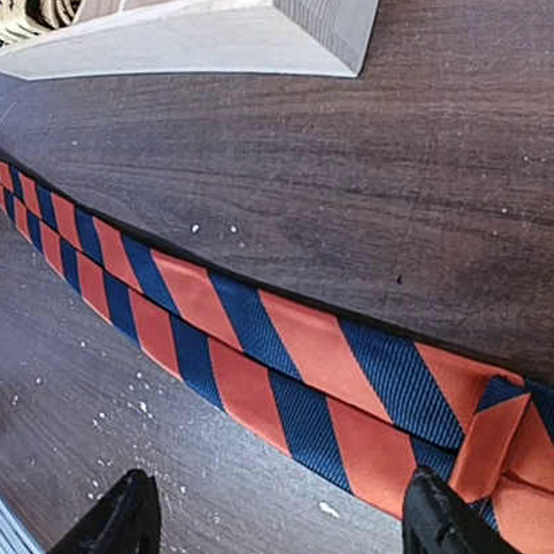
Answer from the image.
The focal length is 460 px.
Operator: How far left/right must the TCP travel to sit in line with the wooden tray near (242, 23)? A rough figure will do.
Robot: 1 centimetre left
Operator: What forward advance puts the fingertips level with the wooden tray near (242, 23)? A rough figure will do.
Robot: 8 centimetres
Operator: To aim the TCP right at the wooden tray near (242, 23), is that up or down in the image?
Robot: up
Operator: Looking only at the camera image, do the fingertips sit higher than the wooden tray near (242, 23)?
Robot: no
